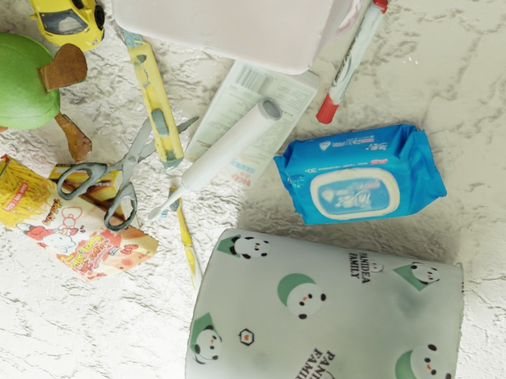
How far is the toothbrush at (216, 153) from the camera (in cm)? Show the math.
Edges: (152, 220), (275, 102)
Physical size parallel to the image plane ≈ 18.0 cm
Size in the image = √((275 − 152)² + (220 − 102)²) = 170 px
Focal length ≈ 750 px
Depth = focal length × physical size ÷ size in the image = 750 × 18.0 ÷ 170 = 79.4 cm
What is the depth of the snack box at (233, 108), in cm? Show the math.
Edges: (308, 71), (241, 183)
Physical size parallel to the image plane ≈ 13.4 cm
Size in the image = √((308 − 241)² + (183 − 71)²) = 131 px
Depth = focal length × physical size ÷ size in the image = 750 × 13.4 ÷ 131 = 76.7 cm
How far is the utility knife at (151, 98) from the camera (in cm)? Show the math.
Edges: (134, 33), (176, 166)
Physical size parallel to the image plane ≈ 14.6 cm
Size in the image = √((176 − 134)² + (166 − 33)²) = 139 px
Depth = focal length × physical size ÷ size in the image = 750 × 14.6 ÷ 139 = 78.8 cm
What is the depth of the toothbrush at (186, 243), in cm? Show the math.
Edges: (171, 186), (199, 286)
Physical size parallel to the image plane ≈ 12.7 cm
Size in the image = √((199 − 171)² + (286 − 186)²) = 104 px
Depth = focal length × physical size ÷ size in the image = 750 × 12.7 ÷ 104 = 91.6 cm
